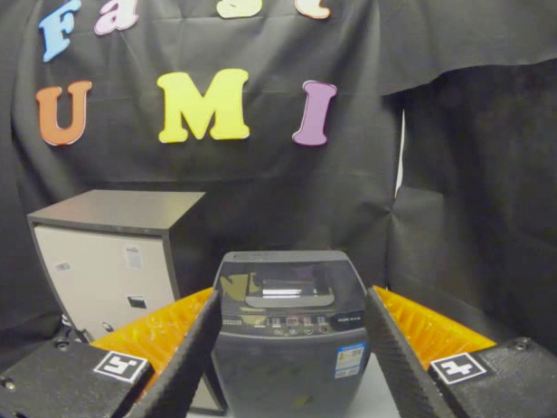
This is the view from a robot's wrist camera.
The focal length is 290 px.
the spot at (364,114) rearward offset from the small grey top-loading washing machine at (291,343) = 50.3 cm
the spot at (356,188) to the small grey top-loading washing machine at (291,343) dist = 77.8 cm
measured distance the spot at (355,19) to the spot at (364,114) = 49.1 cm
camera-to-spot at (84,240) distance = 50.9 cm
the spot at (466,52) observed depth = 51.1 cm
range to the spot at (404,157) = 103.6 cm
